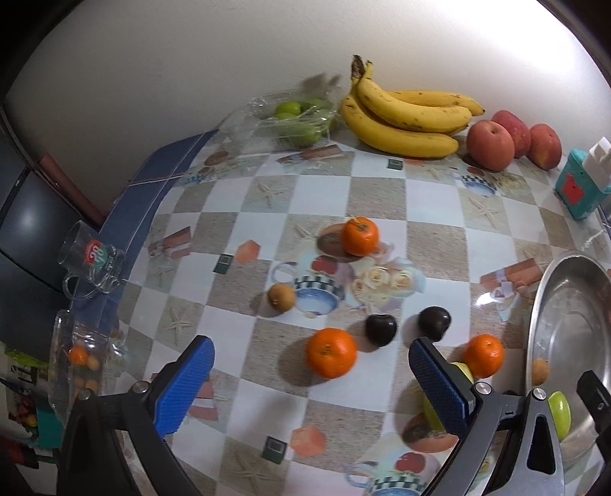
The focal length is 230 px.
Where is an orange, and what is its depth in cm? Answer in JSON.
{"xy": [484, 352], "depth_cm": 13.3}
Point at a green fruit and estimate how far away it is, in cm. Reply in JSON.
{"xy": [287, 107], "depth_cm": 34.1}
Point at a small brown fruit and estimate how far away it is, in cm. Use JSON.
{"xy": [281, 295], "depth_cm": 20.0}
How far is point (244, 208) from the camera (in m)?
0.286
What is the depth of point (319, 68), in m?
0.298
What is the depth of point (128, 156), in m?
0.543
